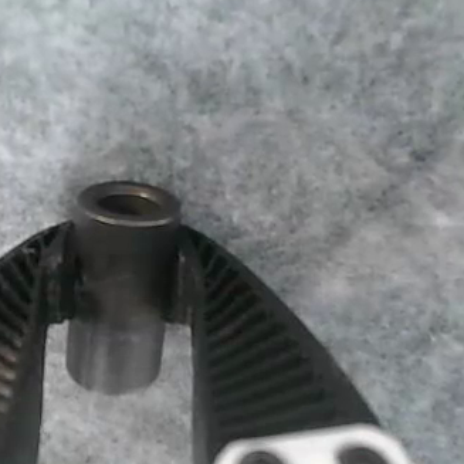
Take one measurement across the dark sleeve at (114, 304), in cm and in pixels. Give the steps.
Actual size ≈ 3.8 cm
Edge pixels: (101, 391), (133, 184)
Size in the image = √((133 - 101)² + (391 - 184)²) = 209 px
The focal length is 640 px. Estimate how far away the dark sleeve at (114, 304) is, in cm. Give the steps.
Distance from the camera = focal length × actual size / size in the image = 640 × 3.8 / 209 = 11.6 cm
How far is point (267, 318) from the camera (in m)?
0.098
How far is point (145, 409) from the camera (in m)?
0.134
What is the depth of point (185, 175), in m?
0.118
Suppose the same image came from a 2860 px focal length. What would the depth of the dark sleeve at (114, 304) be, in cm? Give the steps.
Distance from the camera = focal length × actual size / size in the image = 2860 × 3.8 / 209 = 52.0 cm
